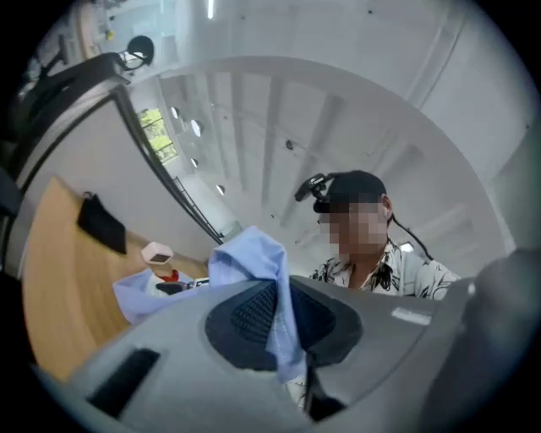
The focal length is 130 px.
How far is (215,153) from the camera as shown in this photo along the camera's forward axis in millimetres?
5921

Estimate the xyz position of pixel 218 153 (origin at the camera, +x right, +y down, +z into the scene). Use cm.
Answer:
(-288.4, -302.9, 578.2)

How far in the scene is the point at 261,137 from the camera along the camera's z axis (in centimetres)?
368.9

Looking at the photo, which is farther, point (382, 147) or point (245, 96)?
point (245, 96)

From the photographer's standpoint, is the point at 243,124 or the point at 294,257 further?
the point at 294,257

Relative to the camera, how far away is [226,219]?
657.7 cm

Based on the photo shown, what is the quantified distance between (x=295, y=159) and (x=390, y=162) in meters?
2.355

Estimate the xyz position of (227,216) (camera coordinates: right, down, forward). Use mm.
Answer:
(-2589, 184, 6650)

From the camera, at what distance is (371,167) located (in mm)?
1833

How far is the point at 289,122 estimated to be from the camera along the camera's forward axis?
2.739 meters

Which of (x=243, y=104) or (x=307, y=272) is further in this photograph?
(x=307, y=272)

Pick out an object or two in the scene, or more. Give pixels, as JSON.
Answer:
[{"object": "blue cuff", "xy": [254, 259]}]

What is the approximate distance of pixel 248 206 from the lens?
7.005 meters

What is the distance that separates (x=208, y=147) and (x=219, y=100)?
9.793ft

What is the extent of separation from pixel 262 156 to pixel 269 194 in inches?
77.26

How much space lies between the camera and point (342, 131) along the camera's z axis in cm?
200.2

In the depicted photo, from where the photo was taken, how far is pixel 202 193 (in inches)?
265.65

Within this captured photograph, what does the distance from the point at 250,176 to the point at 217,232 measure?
3265mm
